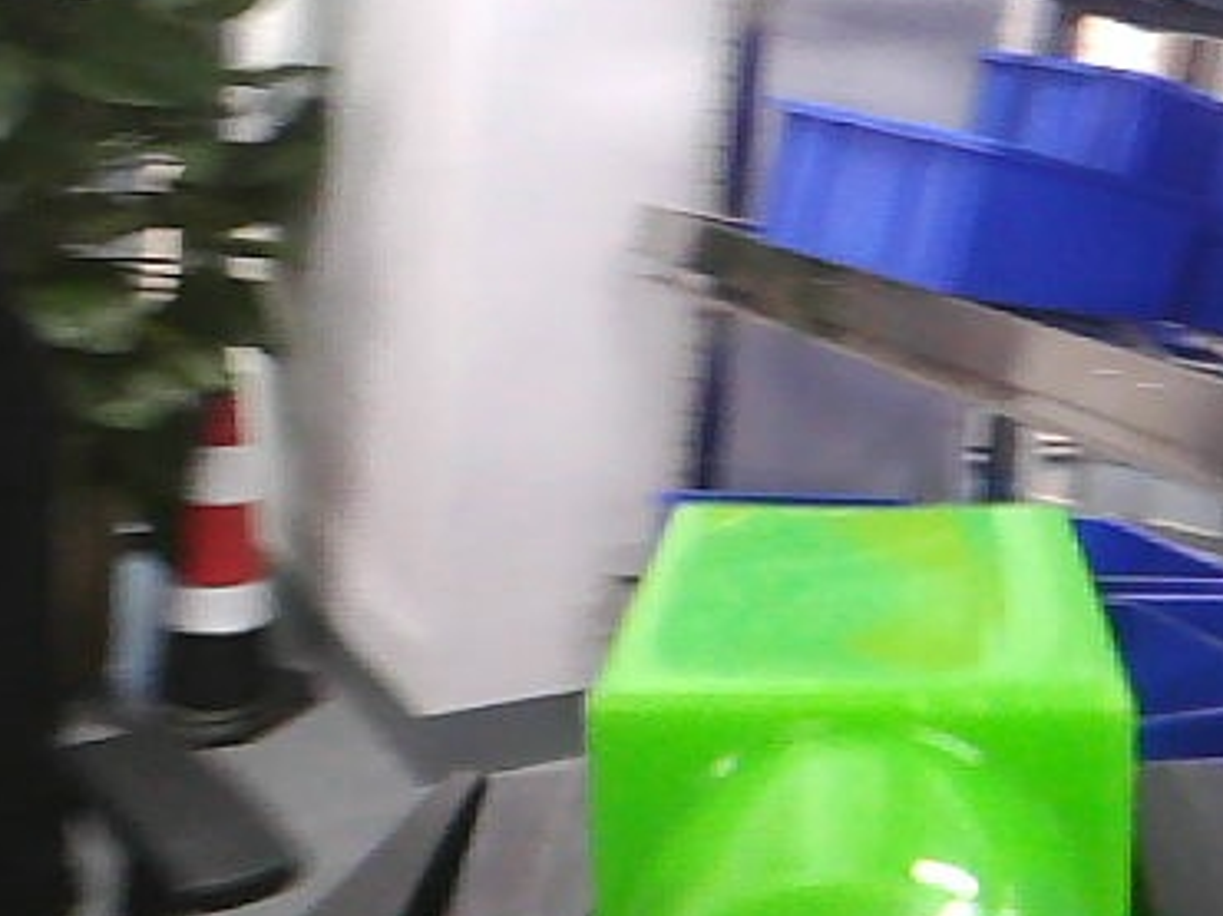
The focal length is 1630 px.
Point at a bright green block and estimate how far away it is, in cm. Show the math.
Position in the image: (857, 689)
Edges: (592, 886), (1127, 900)
Apparent size = √((1127 − 592)² + (900 − 886)²) = 535 px
Physical size ≈ 2.8 cm
Distance = focal length × physical size ÷ apparent size = 1630 × 2.8 ÷ 535 = 8.5 cm
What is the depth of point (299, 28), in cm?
271.3
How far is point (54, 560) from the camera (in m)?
1.183
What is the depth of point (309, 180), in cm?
260.6
